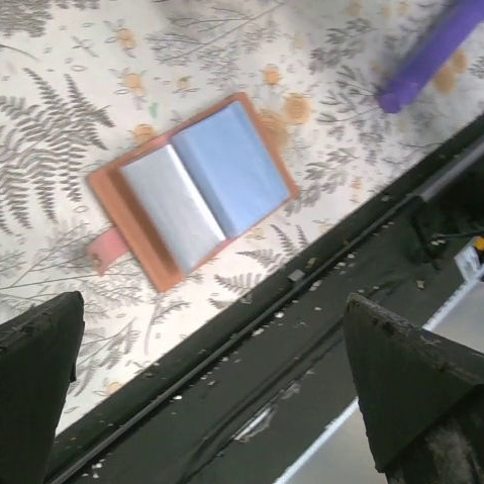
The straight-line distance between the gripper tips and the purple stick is 415 millimetres.
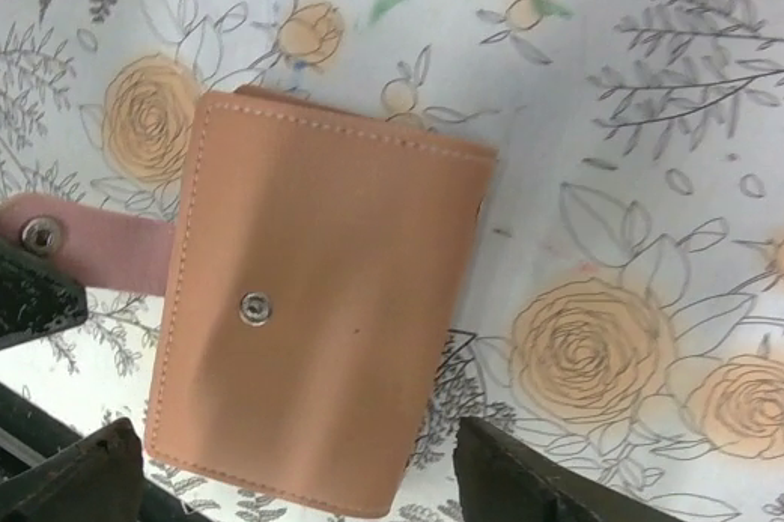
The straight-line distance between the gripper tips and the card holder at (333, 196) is 60 millimetres.
